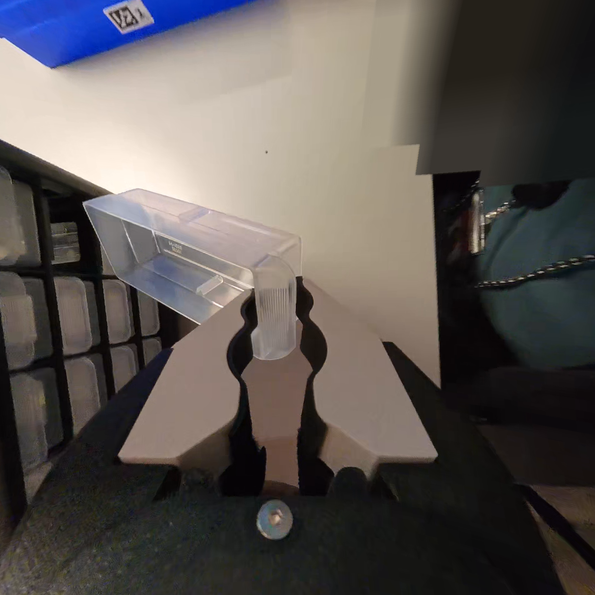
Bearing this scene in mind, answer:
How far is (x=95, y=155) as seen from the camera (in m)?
0.354

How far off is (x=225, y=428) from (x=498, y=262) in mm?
382

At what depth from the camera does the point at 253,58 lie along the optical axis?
33.7cm

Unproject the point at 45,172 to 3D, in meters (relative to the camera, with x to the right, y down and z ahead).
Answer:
(-0.163, -0.080, 0.187)

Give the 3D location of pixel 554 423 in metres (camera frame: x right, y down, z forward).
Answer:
(0.296, 0.148, 0.362)

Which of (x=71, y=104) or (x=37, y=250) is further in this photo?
(x=71, y=104)

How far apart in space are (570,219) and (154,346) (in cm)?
40.7

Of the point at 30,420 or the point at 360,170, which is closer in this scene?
the point at 30,420

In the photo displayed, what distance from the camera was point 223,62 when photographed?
34.0cm

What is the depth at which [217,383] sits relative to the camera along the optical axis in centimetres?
7.8

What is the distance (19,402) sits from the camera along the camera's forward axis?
0.515 ft

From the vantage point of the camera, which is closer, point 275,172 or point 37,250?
point 37,250

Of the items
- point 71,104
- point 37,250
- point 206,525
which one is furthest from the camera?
point 71,104

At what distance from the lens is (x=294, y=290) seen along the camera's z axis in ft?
0.430

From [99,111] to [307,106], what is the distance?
246 mm

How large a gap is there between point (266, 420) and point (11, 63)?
1.752ft

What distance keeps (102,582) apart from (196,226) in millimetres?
145

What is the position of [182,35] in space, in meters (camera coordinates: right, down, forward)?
(-0.129, -0.287, 0.343)

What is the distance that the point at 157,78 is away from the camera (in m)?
0.346

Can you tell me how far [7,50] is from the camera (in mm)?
361

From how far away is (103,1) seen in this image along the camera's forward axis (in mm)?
295

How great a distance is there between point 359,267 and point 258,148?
0.171 meters

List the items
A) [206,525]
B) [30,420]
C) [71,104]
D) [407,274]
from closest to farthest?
[206,525] < [30,420] < [407,274] < [71,104]
